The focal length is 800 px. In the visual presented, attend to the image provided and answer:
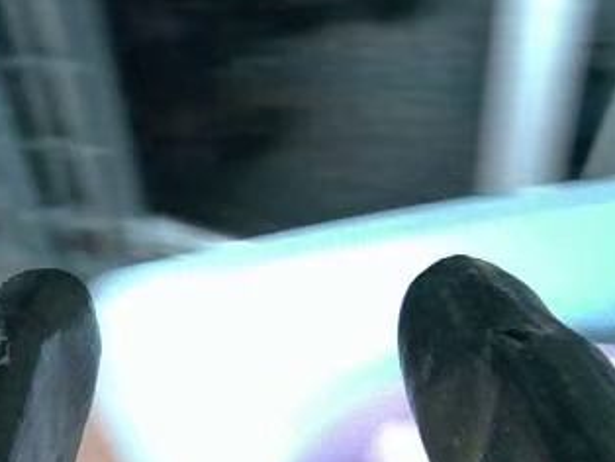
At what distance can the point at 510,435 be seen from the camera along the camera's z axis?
0.074m

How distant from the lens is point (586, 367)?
0.074 meters

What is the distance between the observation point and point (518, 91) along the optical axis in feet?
3.007

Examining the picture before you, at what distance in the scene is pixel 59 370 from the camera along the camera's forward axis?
78 millimetres

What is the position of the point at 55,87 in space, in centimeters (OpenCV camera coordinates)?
(-36.1, -20.6, 111.0)

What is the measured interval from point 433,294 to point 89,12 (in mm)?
1038

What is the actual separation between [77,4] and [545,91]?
593 millimetres

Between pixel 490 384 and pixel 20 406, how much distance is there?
44mm

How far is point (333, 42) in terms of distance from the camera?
1002 millimetres

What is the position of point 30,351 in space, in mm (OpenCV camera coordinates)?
(-26, 11, 72)

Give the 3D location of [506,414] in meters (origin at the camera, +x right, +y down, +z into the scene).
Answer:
(0.018, 0.017, 0.075)

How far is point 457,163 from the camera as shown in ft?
3.388

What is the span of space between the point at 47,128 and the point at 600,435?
1.175m

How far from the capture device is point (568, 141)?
0.929 metres

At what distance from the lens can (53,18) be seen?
3.429 ft

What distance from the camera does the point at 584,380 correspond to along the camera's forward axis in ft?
0.236
